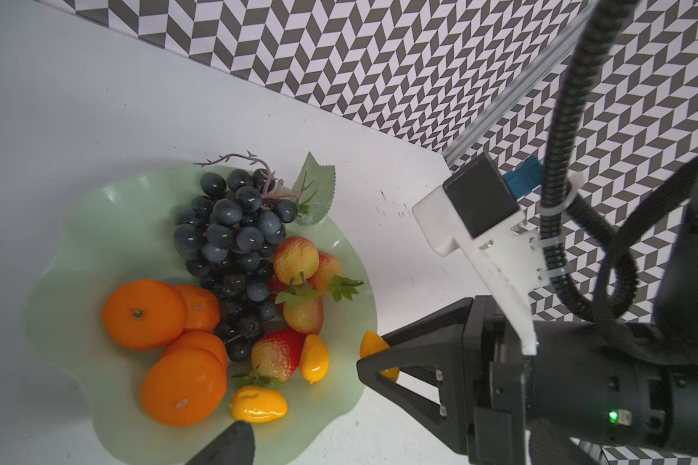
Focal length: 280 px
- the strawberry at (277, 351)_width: 4 cm.
